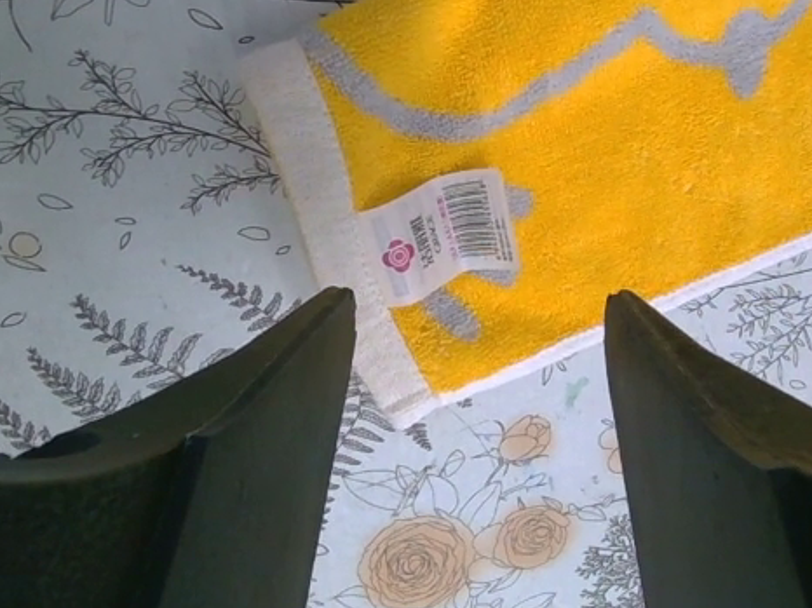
Measured along the approach axis, the fingertips are short of the sewn label @ 448,237 by 0.049 m.
Lining my fingers up with the sewn label @ 448,237 takes a sideways move of 0.010 m left.
